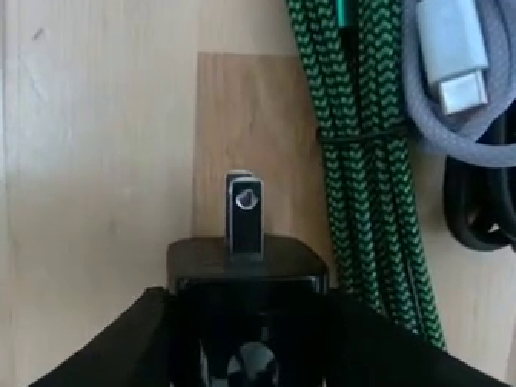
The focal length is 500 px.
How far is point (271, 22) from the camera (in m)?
0.113
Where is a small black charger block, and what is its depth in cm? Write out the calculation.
Position in the image: (249, 277)
Edge pixels: (174, 312), (315, 312)
Size in the image = 315 - 174 = 141 px
Real size ≈ 2.7 cm
Distance = focal length · real size / size in the image = 500 · 2.7 / 141 = 9.6 cm
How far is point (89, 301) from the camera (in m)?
0.123
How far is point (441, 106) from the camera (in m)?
0.096
